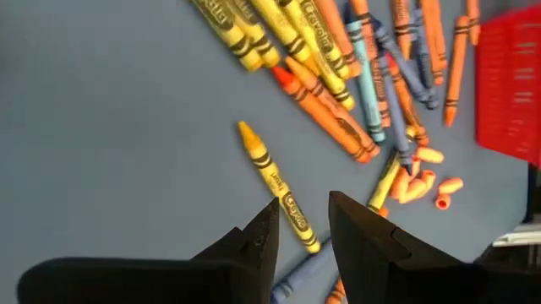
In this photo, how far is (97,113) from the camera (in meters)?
0.096

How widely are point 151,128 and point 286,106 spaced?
6.7 centimetres

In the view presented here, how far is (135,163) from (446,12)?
0.815 ft

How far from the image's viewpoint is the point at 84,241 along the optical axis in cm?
10.0

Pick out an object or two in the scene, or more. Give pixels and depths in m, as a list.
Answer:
- single yellow crayon (275,183): 0.140 m

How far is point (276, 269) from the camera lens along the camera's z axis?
0.158 metres

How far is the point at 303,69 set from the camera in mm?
138

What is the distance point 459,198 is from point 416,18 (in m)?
0.205

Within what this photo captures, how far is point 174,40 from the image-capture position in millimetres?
105

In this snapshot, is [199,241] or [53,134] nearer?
[53,134]

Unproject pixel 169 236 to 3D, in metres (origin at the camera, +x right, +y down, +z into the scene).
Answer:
(-0.045, 0.036, 0.118)

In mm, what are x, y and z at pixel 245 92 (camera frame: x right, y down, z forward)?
(-13, -29, 127)

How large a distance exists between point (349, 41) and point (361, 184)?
94 mm

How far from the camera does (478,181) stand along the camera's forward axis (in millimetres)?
314

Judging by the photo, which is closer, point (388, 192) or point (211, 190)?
point (211, 190)

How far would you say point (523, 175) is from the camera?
409 millimetres

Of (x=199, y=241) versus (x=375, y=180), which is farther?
(x=375, y=180)

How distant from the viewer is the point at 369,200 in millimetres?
198
